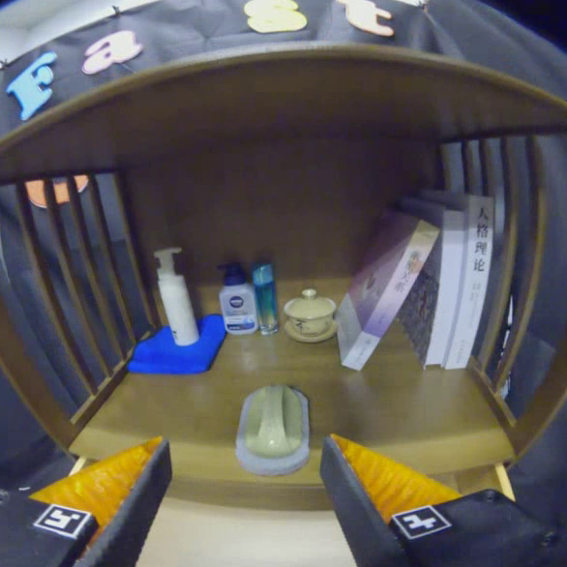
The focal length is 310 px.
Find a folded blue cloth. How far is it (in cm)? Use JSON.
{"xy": [172, 352], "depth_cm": 48.1}
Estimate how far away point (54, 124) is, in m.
0.157
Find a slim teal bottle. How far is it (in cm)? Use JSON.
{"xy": [265, 297], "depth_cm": 50.7}
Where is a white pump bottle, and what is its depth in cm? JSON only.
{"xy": [177, 297], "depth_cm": 48.5}
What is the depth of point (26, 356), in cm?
28.1
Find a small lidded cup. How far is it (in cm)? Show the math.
Pixel: (310, 312)
Edge pixels: (284, 315), (334, 315)
Span in the image = 334 − 284 = 50 px
True span ≈ 7.6 cm
Depth = focal length × true span / span in the image = 310 × 7.6 / 50 = 47.1 cm
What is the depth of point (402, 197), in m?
0.403
